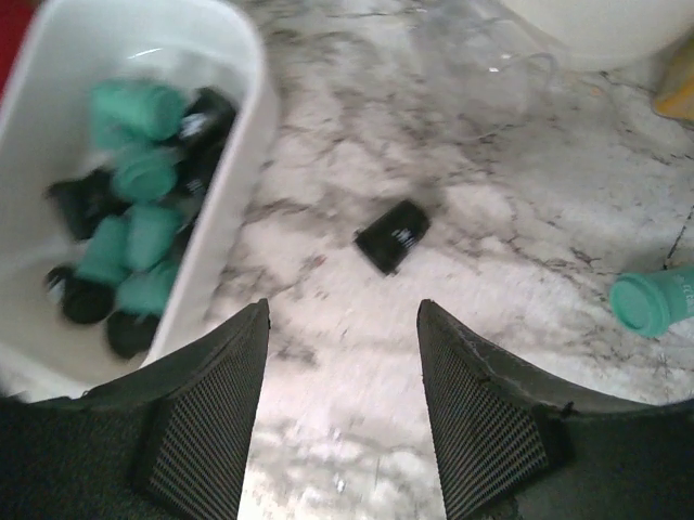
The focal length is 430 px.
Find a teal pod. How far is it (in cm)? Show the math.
Location: (654, 300)
Edges: (650, 273), (657, 335)
Size in pixels = √((657 - 650)² + (335 - 273)²) = 62 px
Physical size ≈ 3.3 cm
Depth = focal length · physical size / size in pixels = 430 · 3.3 / 62 = 22.9 cm
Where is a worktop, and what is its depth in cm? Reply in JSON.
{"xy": [358, 98], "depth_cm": 28.8}
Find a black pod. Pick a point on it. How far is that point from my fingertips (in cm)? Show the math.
Where the fingertips would meet: at (333, 314), depth ≈ 14.9 cm
Black pod: at (393, 236), depth ≈ 24.9 cm
Ahead = object depth - fingertip depth = 24.9 - 14.9 = 10.0 cm
Right of the fingertips ≈ 3.1 cm
Down from the fingertips ≈ -3.3 cm
Straight-line distance = √(ahead² + right² + down²) = √(10.0² + 3.1² + (-3.3)²) = 11.0 cm
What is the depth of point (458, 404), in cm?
9.6
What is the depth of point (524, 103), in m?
0.266
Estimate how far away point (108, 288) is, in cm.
30.2
